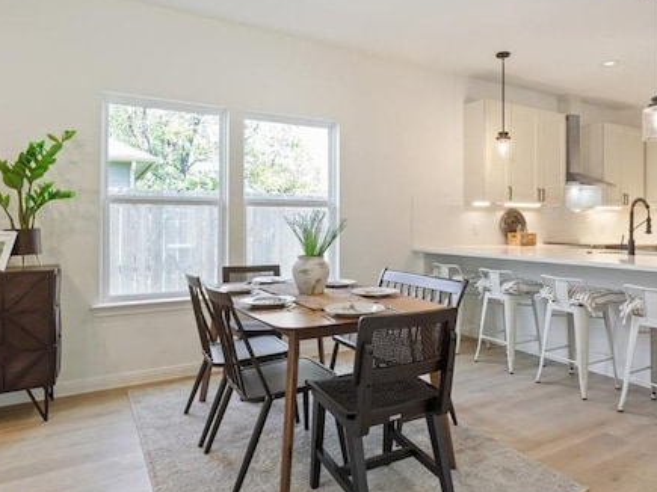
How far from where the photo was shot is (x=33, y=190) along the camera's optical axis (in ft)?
10.9

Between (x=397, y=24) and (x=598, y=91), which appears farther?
(x=598, y=91)

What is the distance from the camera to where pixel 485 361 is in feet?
13.0

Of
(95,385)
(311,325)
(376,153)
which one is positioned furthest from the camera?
(376,153)

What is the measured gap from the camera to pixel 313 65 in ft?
13.7

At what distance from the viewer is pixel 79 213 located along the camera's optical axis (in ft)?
11.4

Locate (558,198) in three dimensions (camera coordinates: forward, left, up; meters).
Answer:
(5.36, -2.77, 0.57)

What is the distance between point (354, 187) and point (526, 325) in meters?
2.04

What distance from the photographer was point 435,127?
484 centimetres

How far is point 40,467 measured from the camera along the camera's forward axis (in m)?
2.51

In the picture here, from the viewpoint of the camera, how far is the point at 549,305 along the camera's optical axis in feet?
10.9

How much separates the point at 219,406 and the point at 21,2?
2.93 m

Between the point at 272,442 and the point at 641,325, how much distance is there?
90.1 inches

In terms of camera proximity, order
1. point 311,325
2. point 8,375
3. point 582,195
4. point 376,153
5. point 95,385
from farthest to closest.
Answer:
point 582,195 > point 376,153 > point 95,385 > point 8,375 > point 311,325

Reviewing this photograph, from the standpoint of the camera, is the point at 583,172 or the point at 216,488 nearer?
the point at 216,488

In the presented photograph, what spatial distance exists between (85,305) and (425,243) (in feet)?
10.1

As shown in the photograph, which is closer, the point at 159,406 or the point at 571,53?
the point at 159,406

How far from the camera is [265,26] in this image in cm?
387

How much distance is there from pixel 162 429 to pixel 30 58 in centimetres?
257

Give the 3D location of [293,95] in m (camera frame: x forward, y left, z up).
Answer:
(4.11, 0.29, 1.33)

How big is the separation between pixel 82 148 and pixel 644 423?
4.10 meters

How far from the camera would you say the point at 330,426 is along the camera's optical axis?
2.85 metres

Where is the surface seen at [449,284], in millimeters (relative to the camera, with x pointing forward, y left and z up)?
(2526, -671, -210)
